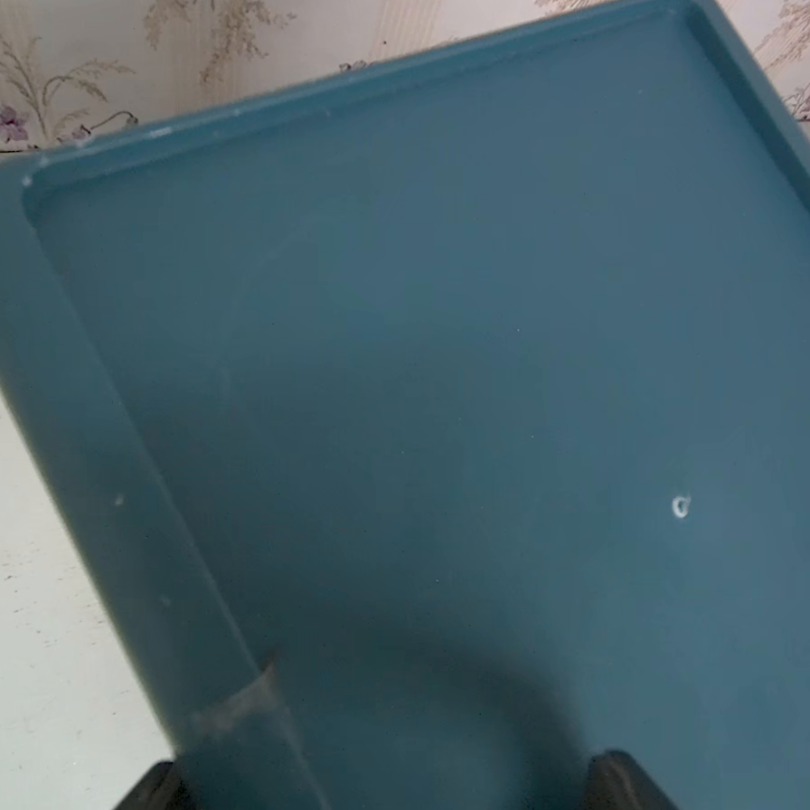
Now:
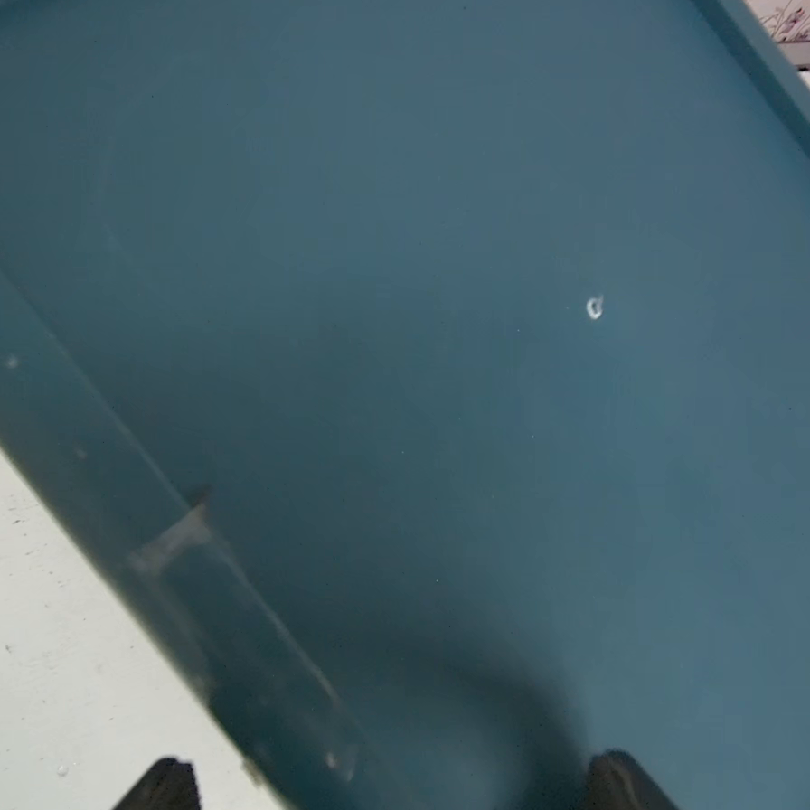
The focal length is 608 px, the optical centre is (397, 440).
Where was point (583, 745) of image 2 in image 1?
moved
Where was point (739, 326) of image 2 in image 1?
[734, 440]
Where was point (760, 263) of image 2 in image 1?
[759, 372]
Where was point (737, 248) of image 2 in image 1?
[733, 356]
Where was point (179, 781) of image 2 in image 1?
on the gripper
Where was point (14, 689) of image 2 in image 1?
out of view
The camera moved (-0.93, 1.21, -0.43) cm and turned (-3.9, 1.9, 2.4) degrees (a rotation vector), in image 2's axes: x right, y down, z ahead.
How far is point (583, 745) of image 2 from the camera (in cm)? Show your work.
In image 1: it moved, so can't triangulate
Depth ≈ 10.3 cm
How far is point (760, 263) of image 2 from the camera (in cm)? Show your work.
In image 1: (759, 372)
Lens distortion: small, but non-square pixels can throw off triangulation
Depth ≈ 14.5 cm
